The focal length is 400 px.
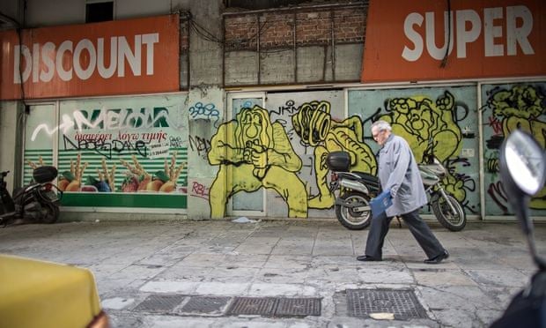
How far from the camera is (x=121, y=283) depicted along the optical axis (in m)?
4.59

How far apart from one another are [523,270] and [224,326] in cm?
374

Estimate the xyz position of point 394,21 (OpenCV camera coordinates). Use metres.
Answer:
(2.60, -3.04, 8.45)

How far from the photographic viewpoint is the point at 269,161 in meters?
8.96

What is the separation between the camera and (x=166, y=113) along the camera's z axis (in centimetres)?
938

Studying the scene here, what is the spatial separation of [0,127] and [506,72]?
12.0 metres

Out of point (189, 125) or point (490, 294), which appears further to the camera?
point (189, 125)

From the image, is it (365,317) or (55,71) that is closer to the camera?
(365,317)

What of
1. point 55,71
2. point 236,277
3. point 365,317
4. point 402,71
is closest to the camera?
point 365,317

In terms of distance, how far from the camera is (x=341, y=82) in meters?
8.67

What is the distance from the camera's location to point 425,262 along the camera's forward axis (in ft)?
16.8

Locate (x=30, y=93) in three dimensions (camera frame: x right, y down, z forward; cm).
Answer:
(-616, -178, 1005)

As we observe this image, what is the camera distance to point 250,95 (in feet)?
30.0

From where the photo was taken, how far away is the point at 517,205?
1.51 m

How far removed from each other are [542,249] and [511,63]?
4.10 m

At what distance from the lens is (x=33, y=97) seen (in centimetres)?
1003

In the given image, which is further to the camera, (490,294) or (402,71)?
(402,71)

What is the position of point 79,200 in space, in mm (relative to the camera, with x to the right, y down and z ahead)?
(-4795, 907, 9812)

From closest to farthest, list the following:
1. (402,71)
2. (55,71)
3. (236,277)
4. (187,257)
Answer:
1. (236,277)
2. (187,257)
3. (402,71)
4. (55,71)

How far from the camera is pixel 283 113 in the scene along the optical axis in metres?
8.96

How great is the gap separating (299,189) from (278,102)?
2020 mm

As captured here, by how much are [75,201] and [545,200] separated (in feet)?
34.7

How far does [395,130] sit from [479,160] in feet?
5.95
